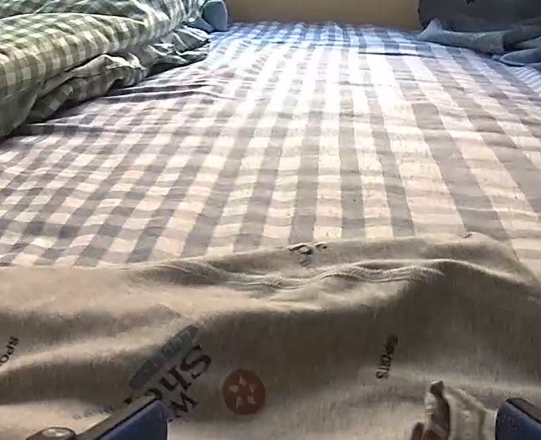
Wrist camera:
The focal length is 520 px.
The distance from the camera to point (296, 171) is 39 centimeters.
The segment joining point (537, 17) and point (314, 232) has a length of 113 centimeters.
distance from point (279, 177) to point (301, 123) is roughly 13 centimeters
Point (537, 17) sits 110 centimeters from the camera.
